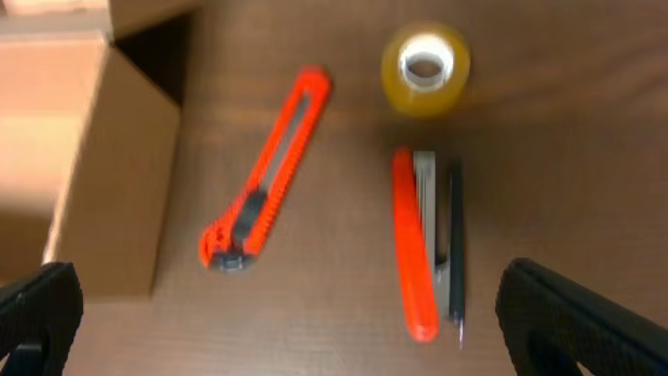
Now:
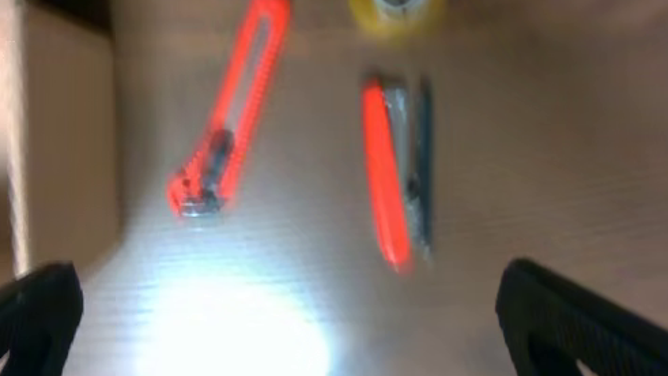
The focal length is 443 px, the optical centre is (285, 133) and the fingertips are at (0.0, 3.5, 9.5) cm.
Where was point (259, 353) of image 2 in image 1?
out of view
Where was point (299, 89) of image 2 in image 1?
[333, 158]
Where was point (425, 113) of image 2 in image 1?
[456, 188]
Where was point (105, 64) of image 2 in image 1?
[171, 126]
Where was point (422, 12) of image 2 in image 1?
[448, 89]
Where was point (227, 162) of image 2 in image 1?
[258, 220]
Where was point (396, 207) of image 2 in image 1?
[423, 276]
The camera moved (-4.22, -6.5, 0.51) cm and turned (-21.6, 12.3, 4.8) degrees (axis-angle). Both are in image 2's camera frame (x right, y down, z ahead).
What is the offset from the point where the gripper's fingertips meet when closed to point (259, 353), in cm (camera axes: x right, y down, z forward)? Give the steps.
Match in image 1: out of view, so can't triangulate
Estimated depth ≈ 28.2 cm
Right of the camera = (x − centre x) × depth / focal length = (259 − 285) × 28.2 / 443 = -1.7 cm
Down from the camera = (y − centre y) × depth / focal length = (353 − 133) × 28.2 / 443 = 14.0 cm
From the fingertips = (right, down, depth) − fingertips = (-1.7, 14.0, 28.2) − (0.0, 3.5, 9.5) = (-1.7, 10.5, 18.7) cm
Between the fingers? no
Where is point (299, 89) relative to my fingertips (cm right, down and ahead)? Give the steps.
Match in image 1: (333, 158)
Lens distortion: small
Without the rotation = (333, 158) rotated by (21.6, -12.3, -4.8) degrees = (231, -15)
Parallax in y = -15 − 89 = -104 px
Pixels from centre = -15 − 133 = -148 px
Depth = (focal length × move down − pixels from centre × move ahead) / parallax = (443 × (-6.5) − (-148) × 0.51) / (-104) = (-2879.5 − (-75.48)) / (-104) = -2804.02 / (-104) = 27.0 cm
Right of the camera = (x − centre x) × depth / focal length = (299 − 285) × 27.0 / 443 = 0.9 cm
Down from the camera = (y − centre y) × depth / focal length = (89 − 133) × 27.0 / 443 = -2.7 cm
From the fingertips = (right, down, depth) − fingertips = (0.9, -2.7, 27.0) − (0.0, 3.5, 9.5) = (0.9, -6.2, 17.5) cm
Between the fingers? no
